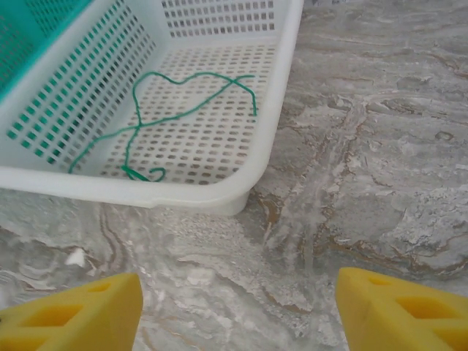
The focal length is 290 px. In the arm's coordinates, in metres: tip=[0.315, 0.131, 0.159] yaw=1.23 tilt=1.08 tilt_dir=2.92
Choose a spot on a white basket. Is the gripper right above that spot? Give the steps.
White basket: at (72, 99)
Where the gripper would land: (281, 337)
Gap right in the picture ~ -0.202 m
Gap up in the picture ~ 0.232 m
Picture right, in the arm's axes = (cos(yaw), sin(yaw)) = (cos(1.23), sin(1.23)) = (0.334, 0.942)
Picture up, in the arm's axes = (-sin(yaw), cos(yaw)) = (-0.942, 0.334)
Move = gap right * picture right + gap up * picture up = -0.202 * (0.334, 0.942) + 0.232 * (-0.942, 0.334) = (-0.286, -0.113) m
Target = tip + move = (0.315, 0.131) + (-0.286, -0.113) = (0.029, 0.018) m
Distance to move = sqrt((-0.286)**2 + (-0.113)**2) = 0.308 m
Lined up (within 0.02 m)? 0.308 >= 0.02, so no
